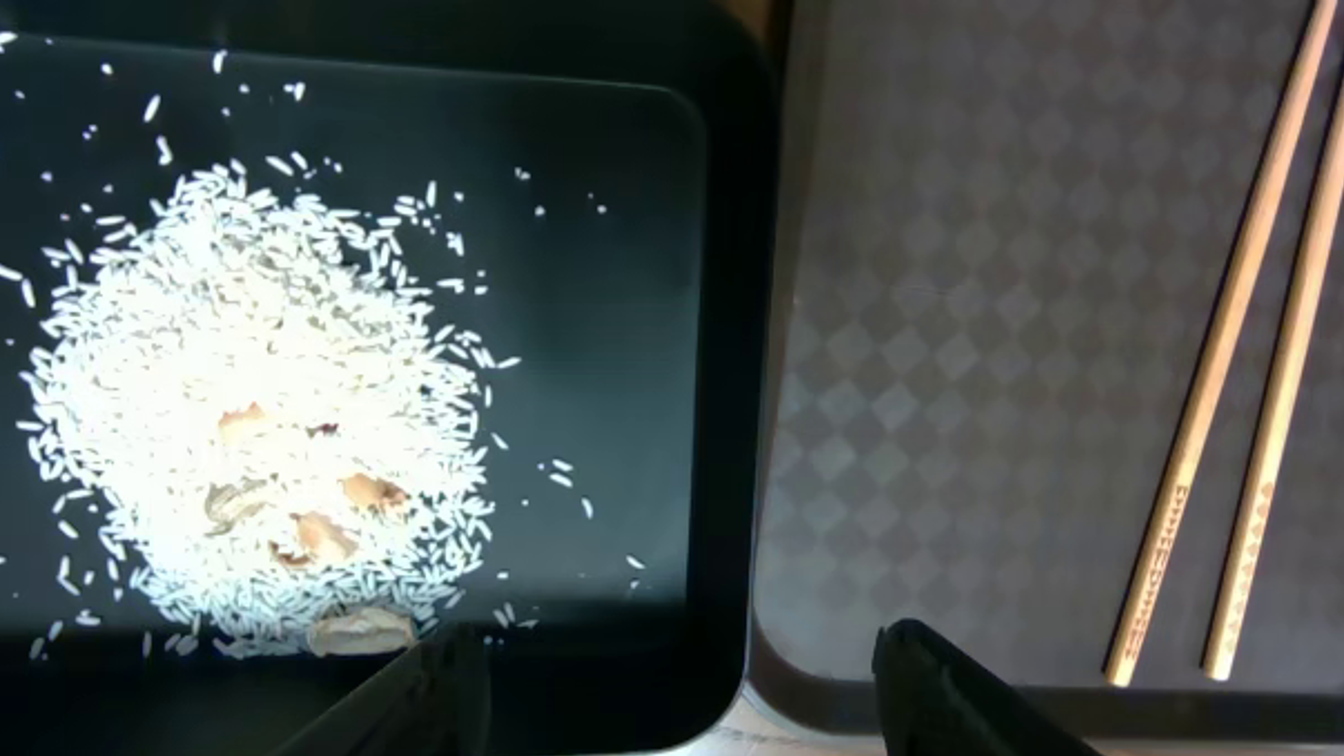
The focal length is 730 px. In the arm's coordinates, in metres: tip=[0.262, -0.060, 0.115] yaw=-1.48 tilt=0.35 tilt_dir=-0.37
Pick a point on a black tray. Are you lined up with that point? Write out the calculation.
Black tray: pixel (605, 92)
Where the gripper would land: (606, 458)
Error right in the image ≈ -0.001 m
Error up in the image ≈ 0.102 m
Image right, in the arm's axes = (cos(yaw), sin(yaw)) = (cos(-1.48), sin(-1.48)) = (0.091, -0.996)
Image up, in the arm's axes = (-sin(yaw), cos(yaw)) = (0.996, 0.091)
Move = error right × image right + error up × image up = -0.001 × (0.091, -0.996) + 0.102 × (0.996, 0.091) = (0.102, 0.010) m
New position = tip + move = (0.262, -0.060) + (0.102, 0.010) = (0.364, -0.050) m
Length of the move = √(0.102² + 0.010²) = 0.102 m
Lined up (within 0.02 m)? 0.102 ≥ 0.02, so no
